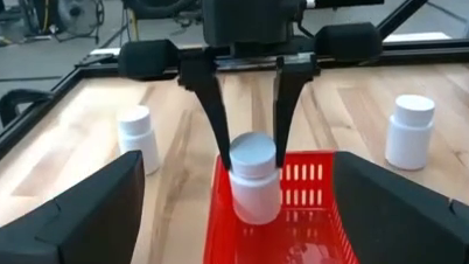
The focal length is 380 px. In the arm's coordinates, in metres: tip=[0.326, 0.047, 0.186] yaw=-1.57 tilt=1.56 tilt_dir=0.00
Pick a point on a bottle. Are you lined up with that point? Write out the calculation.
Bottle: pixel (254, 173)
Going straight down, the gripper lands: below the picture
Offset right in the picture: about 0.018 m
Offset up in the picture: about 0.143 m
Picture right, in the arm's axes = (cos(yaw), sin(yaw)) = (cos(-1.57), sin(-1.57)) = (0.001, -1.000)
Picture up, in the arm's axes = (-sin(yaw), cos(yaw)) = (1.000, 0.001)
Move = offset right * picture right + offset up * picture up = 0.018 * (0.001, -1.000) + 0.143 * (1.000, 0.001) = (0.143, -0.018) m
Target = tip + move = (0.326, 0.047) + (0.143, -0.018) = (0.469, 0.029) m
Length of the move = sqrt(0.143^2 + (-0.018)^2) = 0.144 m
Lined up (within 0.02 m)? 0.144 >= 0.02, so no
